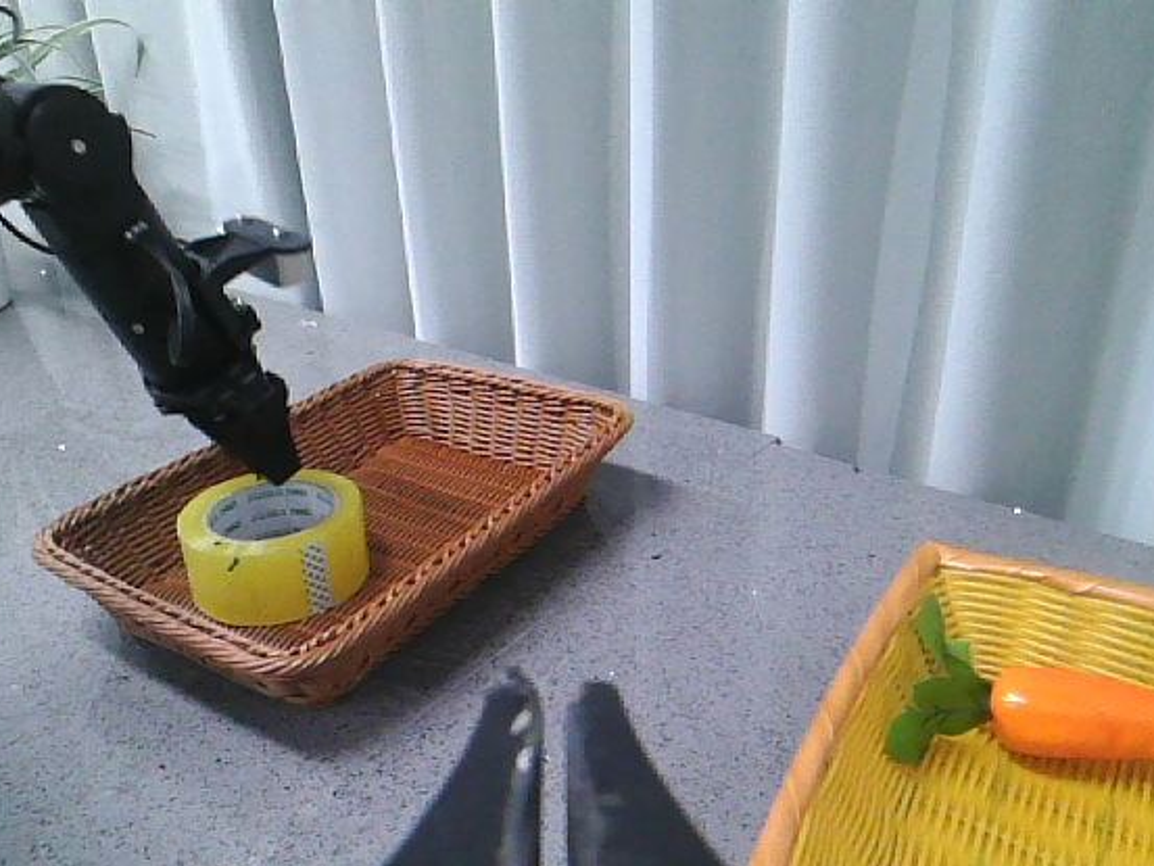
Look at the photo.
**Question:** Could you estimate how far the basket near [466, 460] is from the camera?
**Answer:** 779 mm

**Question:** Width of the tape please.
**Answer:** 104 mm

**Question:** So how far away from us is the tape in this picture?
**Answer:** 582 mm

